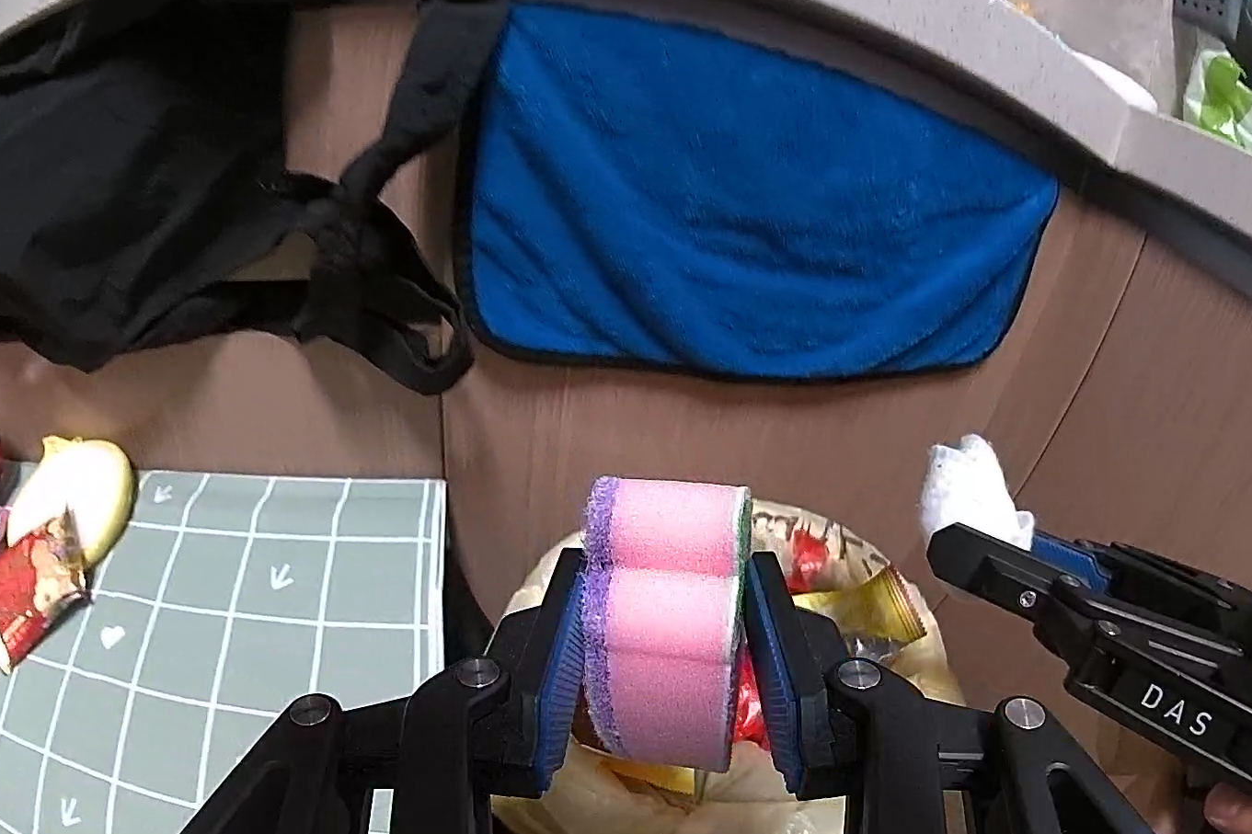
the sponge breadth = 0.029m.
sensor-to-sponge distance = 0.098m.
